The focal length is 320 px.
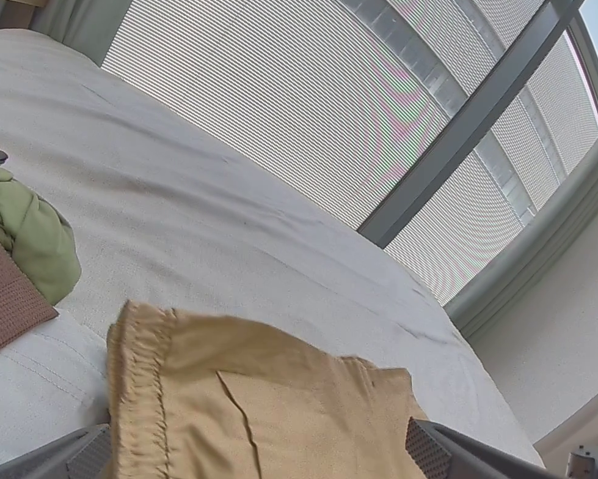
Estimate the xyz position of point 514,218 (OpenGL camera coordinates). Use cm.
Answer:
(120.6, 13.7, -162.3)

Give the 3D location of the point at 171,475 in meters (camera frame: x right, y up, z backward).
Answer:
(-0.060, -0.116, -0.122)

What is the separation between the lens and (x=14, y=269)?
15.1 centimetres

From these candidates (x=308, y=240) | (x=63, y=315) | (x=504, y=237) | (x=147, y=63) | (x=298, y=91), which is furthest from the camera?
(x=504, y=237)

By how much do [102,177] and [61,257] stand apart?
8.23 inches

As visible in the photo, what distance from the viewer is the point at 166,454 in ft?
0.42

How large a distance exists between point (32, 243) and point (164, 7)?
3.606 ft

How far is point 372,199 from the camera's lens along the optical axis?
4.967ft

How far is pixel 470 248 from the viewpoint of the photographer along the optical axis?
1.65 meters

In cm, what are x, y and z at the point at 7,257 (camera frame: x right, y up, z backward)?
(-18.6, -0.8, -15.1)

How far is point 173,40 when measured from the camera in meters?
0.95

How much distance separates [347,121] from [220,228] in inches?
38.86

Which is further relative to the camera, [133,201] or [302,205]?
[302,205]

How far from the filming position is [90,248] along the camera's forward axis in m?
0.26

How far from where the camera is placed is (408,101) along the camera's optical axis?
4.278 ft

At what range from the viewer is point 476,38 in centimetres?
121.8

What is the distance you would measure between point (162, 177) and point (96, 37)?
74.5 centimetres

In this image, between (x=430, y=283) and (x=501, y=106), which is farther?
(x=430, y=283)

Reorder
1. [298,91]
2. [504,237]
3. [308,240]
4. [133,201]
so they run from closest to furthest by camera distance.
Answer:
[133,201] → [308,240] → [298,91] → [504,237]

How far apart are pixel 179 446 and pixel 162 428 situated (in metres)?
0.01

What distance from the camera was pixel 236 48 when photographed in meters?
1.03

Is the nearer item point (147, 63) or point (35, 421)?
point (35, 421)

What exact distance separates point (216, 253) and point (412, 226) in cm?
127.6
